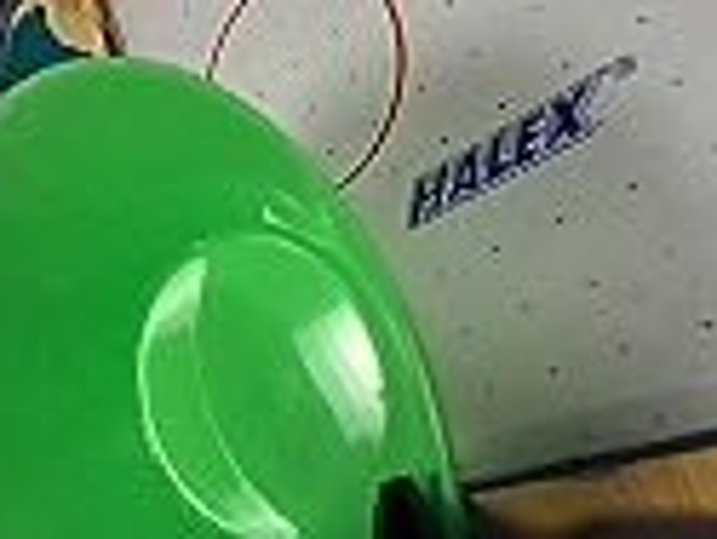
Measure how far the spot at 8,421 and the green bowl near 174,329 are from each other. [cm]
approximately 6.5 cm
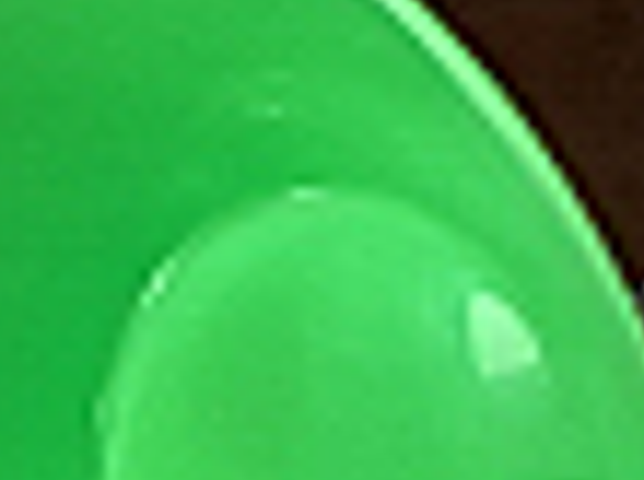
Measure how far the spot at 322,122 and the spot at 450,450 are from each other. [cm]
approximately 5.6 cm
